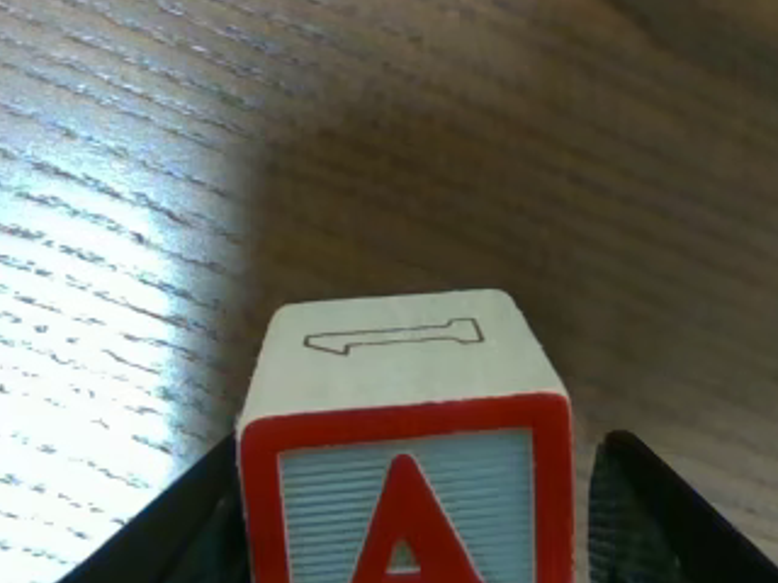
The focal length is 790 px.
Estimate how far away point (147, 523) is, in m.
0.07
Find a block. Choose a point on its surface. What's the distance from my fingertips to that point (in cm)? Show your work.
Where the fingertips would meet: at (418, 472), depth ≈ 9.5 cm
Block: at (407, 411), depth ≈ 6.8 cm
Forward = object depth - fingertip depth = 6.8 - 9.5 = -2.7 cm
Right of the fingertips ≈ -0.1 cm
Down from the fingertips ≈ -1.5 cm
Straight-line distance = √(forward² + right² + down²) = √((-2.7)² + (-0.1)² + (-1.5)²) = 3.1 cm
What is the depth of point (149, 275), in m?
0.09
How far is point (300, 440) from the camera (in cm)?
6.8
